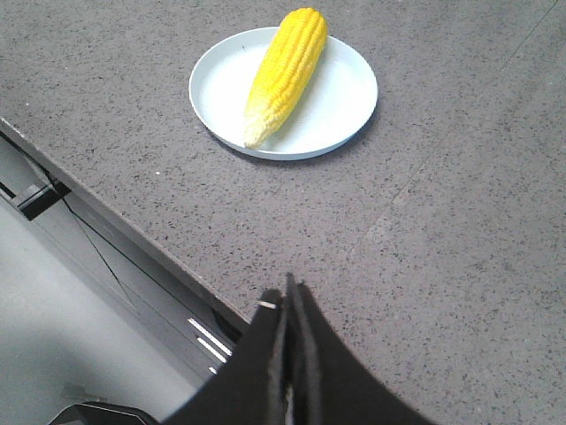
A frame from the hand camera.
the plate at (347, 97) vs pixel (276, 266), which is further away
The plate at (347, 97), it's more distant.
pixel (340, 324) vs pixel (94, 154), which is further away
Pixel (94, 154), it's more distant.
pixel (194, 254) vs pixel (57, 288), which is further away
Pixel (57, 288), it's more distant.
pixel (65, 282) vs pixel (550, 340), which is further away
Pixel (65, 282), it's more distant.
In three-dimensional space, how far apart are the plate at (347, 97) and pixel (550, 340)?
About 271 mm.
